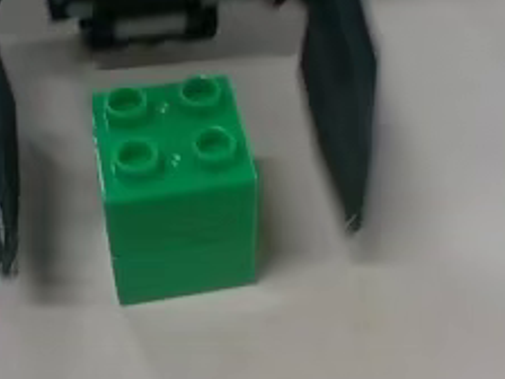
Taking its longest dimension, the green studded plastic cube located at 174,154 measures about 1.8 inches.
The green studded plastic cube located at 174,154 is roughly 1.2 inches across.
